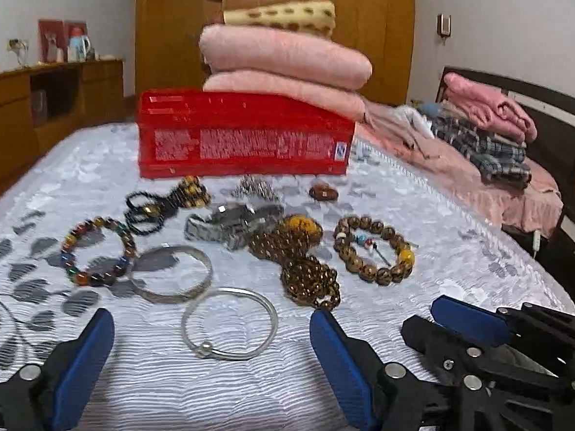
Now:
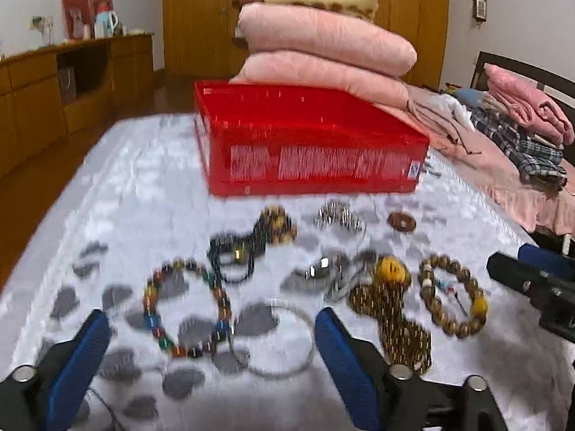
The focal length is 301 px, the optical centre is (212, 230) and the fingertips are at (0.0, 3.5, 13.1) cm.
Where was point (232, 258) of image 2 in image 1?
[145, 216]
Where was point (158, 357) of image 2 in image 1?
[65, 285]
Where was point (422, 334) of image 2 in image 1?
[325, 272]
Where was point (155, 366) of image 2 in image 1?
[61, 292]
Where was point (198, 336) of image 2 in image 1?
[102, 269]
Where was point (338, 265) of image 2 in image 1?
[243, 219]
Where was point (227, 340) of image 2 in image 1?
[126, 272]
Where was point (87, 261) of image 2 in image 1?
[26, 223]
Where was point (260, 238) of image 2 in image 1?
[173, 202]
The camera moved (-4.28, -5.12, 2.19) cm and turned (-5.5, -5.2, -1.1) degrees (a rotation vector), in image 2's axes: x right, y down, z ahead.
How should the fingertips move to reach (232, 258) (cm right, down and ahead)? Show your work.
Same point in image 1: (145, 216)
Lens distortion: small
Corrected for the turn = (145, 216) rotated by (5.5, 5.2, 1.1) degrees = (173, 186)
Shift in y = 186 - 258 = -72 px
Pixels from centre = 186 - 230 = -44 px
Depth = (focal length * move down - pixels from centre * move ahead) / shift = (301 * (-5.12) - (-44) * 2.19) / (-72) = (-1541.12 - (-96.36)) / (-72) = -1444.76 / (-72) = 20.1 cm
Right of the camera = (x - centre x) * depth / focal length = (232 - 212) * 20.1 / 301 = 1.3 cm
Down from the camera = (y - centre y) * depth / focal length = (258 - 230) * 20.1 / 301 = 1.9 cm
Offset = (right, down, depth) - fingertips = (1.3, 1.9, 20.1) - (0.0, 3.5, 13.1) = (1.3, -1.6, 7.0) cm
Is that point where the fingertips would close? no
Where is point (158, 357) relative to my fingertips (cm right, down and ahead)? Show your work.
Same point in image 1: (65, 285)
Lens distortion: significant, but it mostly cancels in the depth
Corrected for the turn = (65, 285) rotated by (5.5, 5.2, 1.1) degrees = (98, 252)
Shift in y = 252 - 357 = -105 px
Pixels from centre = 252 - 230 = 22 px
Depth = (focal length * move down - pixels from centre * move ahead) / shift = (301 * (-5.12) - 22 * 2.19) / (-105) = (-1541.12 - 48.18) / (-105) = -1589.3 / (-105) = 15.1 cm
Right of the camera: about -2.9 cm
Down from the camera: about 6.9 cm
Offset = (right, down, depth) - fingertips = (-2.9, 6.9, 15.1) - (0.0, 3.5, 13.1) = (-2.9, 3.4, 2.0) cm
Is that point where the fingertips would close? no
